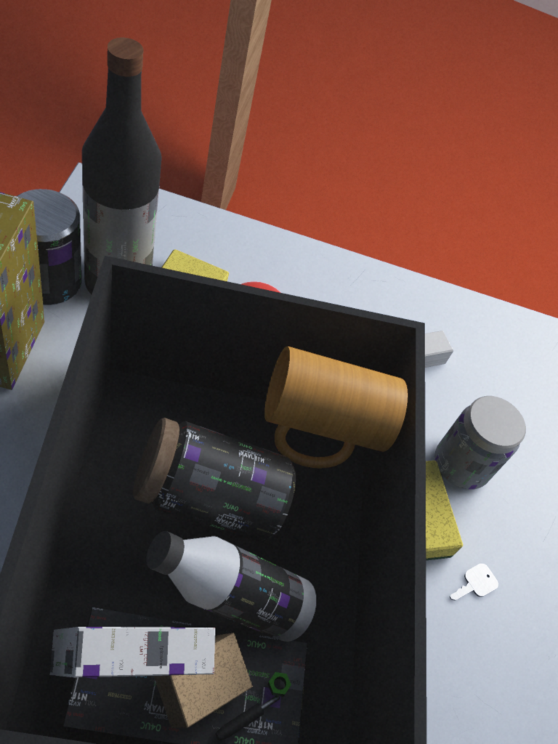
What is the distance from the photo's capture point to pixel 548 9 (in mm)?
3383

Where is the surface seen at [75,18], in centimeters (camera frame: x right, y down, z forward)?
(-71.6, -124.7, 272.9)

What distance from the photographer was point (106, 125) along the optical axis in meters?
0.704

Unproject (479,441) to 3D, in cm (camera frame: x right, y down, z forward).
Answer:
(19.7, 6.8, 75.9)

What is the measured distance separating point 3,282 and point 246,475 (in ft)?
0.895

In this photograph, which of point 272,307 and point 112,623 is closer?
point 112,623

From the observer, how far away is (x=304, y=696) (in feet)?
2.218

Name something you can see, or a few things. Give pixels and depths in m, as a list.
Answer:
- bottle [235,584]: 0.597 m
- mug [333,405]: 0.643 m

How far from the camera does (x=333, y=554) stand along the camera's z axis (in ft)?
2.479

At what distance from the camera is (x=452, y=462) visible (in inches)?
31.64

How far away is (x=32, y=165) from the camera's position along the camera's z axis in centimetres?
228.9

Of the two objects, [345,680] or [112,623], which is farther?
[345,680]

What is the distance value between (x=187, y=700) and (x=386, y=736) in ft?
0.491

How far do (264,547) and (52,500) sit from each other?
0.218 metres

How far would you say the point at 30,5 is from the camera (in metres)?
2.721

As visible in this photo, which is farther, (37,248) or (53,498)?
(37,248)

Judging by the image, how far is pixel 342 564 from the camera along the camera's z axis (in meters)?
0.752

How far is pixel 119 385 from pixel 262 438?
0.161 metres
